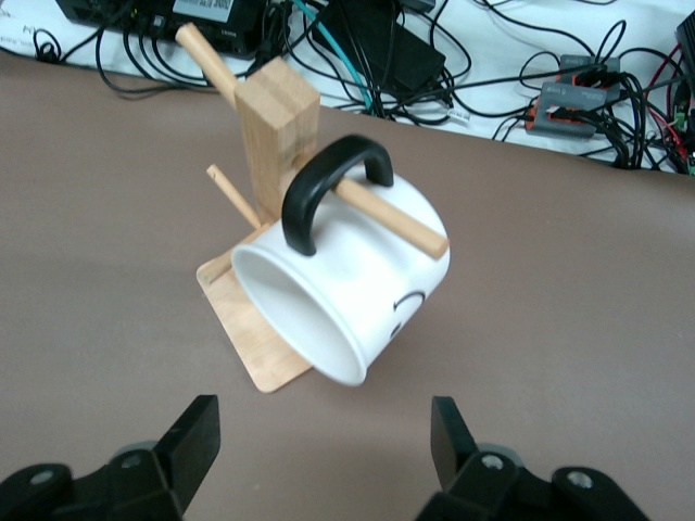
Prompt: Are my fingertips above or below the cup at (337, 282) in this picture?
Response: below

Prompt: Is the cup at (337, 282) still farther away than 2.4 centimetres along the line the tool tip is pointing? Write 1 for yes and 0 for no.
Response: 1

